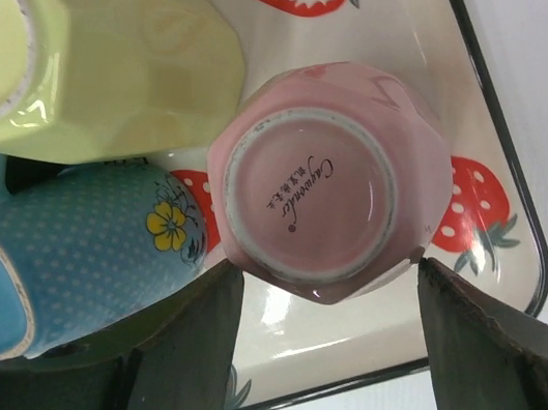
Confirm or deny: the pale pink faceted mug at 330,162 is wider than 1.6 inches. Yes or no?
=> yes
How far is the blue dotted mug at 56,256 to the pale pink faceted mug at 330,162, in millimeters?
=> Straight line: 111 millimeters.
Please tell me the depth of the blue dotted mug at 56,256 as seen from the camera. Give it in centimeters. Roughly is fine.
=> I'd say 16 centimeters.
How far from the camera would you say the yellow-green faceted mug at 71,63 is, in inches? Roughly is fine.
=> It's 5 inches away.
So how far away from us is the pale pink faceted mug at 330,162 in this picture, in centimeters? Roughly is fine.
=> Close to 12 centimeters.
